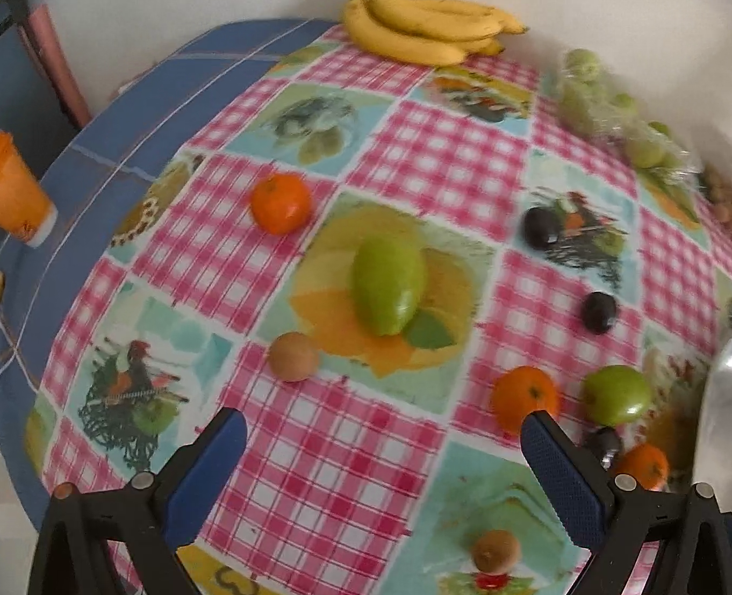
### I want to know how far point (559,78) is from the camera. Answer in centimeters. Answer in a sentence.
That's 24.6 cm.

### Kindly provide the distance between point (503,58) and point (539,210). Answer in centimeters. Tell me briefly.
About 31.2 cm.

### What is the distance between the camera and point (385,439), in centimeters? Tell me briefly.
Roughly 16.2 cm.

### Point (636,320) — depth, in centimeters? Tell me briefly.
Estimated at 18.5 cm.

### Which is farther away in this picture, point (350,441) or point (503,58)? Tell me briefly.
point (503,58)

### For this image, determine the depth of point (119,370). Answer in centimeters. Answer in a sentence.
Point (119,370) sits about 17.5 cm away.

### Tell me the distance from the viewpoint to point (539,210). Answer in centimeters. Tell me briefly.
19.6 cm from the camera.

### Length of the straight line joining point (119,370) and point (385,439), in centimeters? Answer in a sentence.
The distance is about 18.2 cm.

